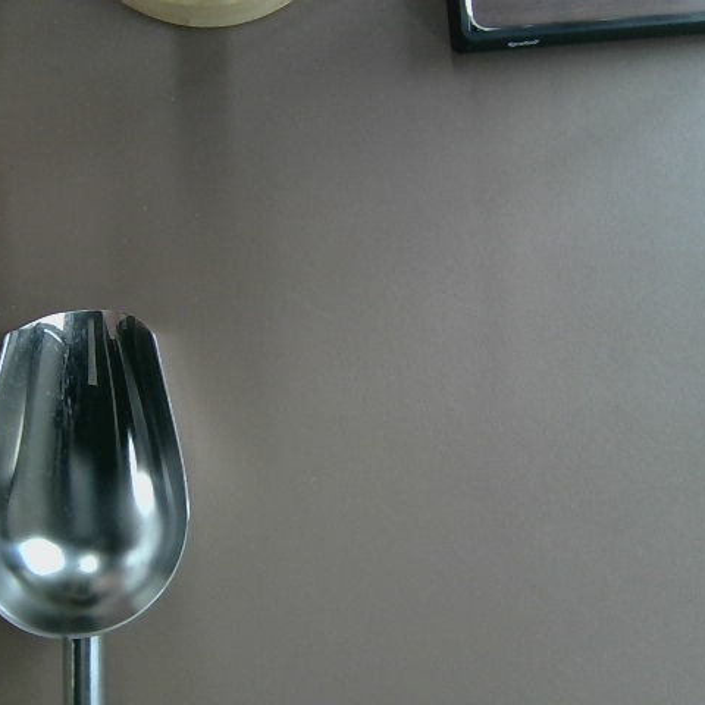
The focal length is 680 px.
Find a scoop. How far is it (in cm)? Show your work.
Location: (80, 498)
Edges: (56, 636), (114, 313)
Size in pixels = sqrt((114 - 56)^2 + (636 - 313)^2) = 328 px
True size ≈ 14.9 cm
Distance = focal length * true size / size in pixels = 680 * 14.9 / 328 = 30.9 cm
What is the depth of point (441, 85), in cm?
34.7
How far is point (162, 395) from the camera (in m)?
0.33
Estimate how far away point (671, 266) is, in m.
0.36
